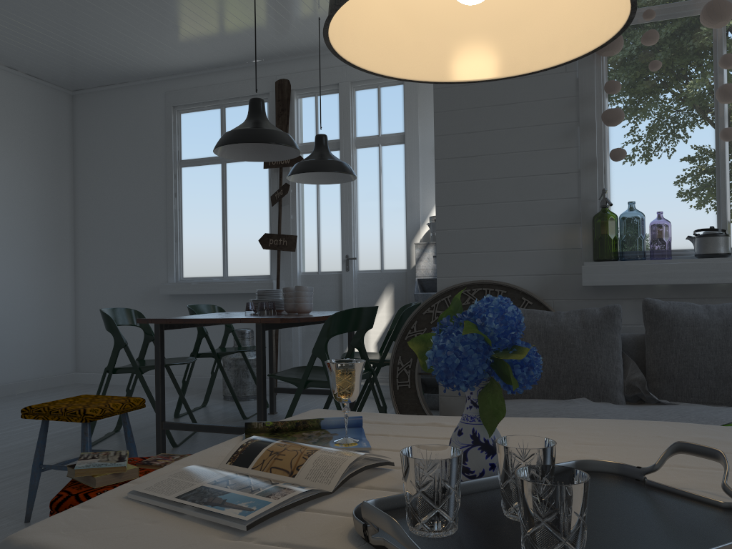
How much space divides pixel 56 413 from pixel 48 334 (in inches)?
205

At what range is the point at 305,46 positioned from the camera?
6.66 meters

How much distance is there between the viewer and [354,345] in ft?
13.7

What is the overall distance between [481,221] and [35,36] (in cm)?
510

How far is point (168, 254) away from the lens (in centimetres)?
748

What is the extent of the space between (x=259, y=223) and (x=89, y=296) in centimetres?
250

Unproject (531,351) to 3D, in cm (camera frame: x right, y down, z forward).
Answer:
(31, 12, 120)

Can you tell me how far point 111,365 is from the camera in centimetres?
447

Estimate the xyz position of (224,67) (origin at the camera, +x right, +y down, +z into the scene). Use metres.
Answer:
(-1.61, -2.49, 7.21)

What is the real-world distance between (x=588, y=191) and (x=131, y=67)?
5.64 metres

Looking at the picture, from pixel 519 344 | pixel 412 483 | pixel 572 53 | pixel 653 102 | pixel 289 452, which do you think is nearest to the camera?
pixel 412 483

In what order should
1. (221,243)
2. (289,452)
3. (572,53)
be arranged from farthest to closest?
1. (221,243)
2. (572,53)
3. (289,452)

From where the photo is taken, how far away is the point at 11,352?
7.11 m

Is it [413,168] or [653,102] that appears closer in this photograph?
[653,102]

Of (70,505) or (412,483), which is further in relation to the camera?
(70,505)

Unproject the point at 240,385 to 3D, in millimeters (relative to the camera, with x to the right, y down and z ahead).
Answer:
(-1262, 1002, 6374)

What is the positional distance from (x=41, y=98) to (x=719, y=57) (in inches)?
282

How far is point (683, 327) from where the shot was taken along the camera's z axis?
9.94 ft

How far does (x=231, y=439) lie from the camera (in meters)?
1.57

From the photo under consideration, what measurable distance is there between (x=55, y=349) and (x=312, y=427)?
7.07 metres

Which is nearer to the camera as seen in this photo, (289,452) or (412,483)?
(412,483)

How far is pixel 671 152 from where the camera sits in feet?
11.8

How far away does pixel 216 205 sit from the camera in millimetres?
7344
